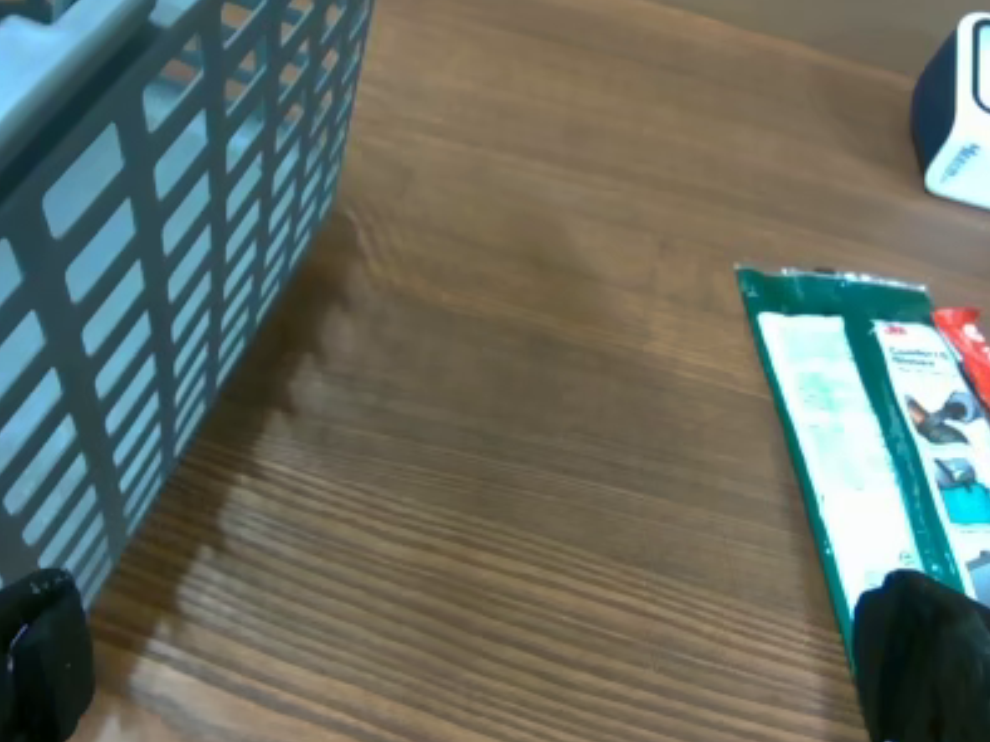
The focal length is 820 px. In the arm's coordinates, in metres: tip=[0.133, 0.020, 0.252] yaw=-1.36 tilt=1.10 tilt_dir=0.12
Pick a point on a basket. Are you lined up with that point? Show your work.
Basket: at (21, 61)
Spot straight below the gripper: below the picture
Error right in the picture ≈ -0.080 m
Error up in the picture ≈ 0.087 m
Picture right, in the arm's axes = (cos(yaw), sin(yaw)) = (cos(-1.36), sin(-1.36)) = (0.209, -0.978)
Picture up, in the arm's axes = (-sin(yaw), cos(yaw)) = (0.978, 0.209)
Move = error right × picture right + error up × picture up = -0.080 × (0.209, -0.978) + 0.087 × (0.978, 0.209) = (0.068, 0.096) m
Goal = tip + move = (0.133, 0.020) + (0.068, 0.096) = (0.201, 0.116) m
Distance to move = √(0.068² + 0.096²) = 0.118 m
Lined up (within 0.02 m)? 0.118 ≥ 0.02, so no
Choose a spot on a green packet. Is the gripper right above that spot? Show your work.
Green packet: at (910, 494)
Spot straight below the gripper: below the picture
Error right in the picture ≈ 0.275 m
Error up in the picture ≈ 0.155 m
Picture right, in the arm's axes = (cos(yaw), sin(yaw)) = (cos(-1.36), sin(-1.36)) = (0.209, -0.978)
Picture up, in the arm's axes = (-sin(yaw), cos(yaw)) = (0.978, 0.209)
Move = error right × picture right + error up × picture up = 0.275 × (0.209, -0.978) + 0.155 × (0.978, 0.209) = (0.209, -0.237) m
Goal = tip + move = (0.133, 0.020) + (0.209, -0.237) = (0.342, -0.217) m
Distance to move = √(0.209² + (-0.237)²) = 0.316 m
Lined up (within 0.02 m)? 0.316 ≥ 0.02, so no
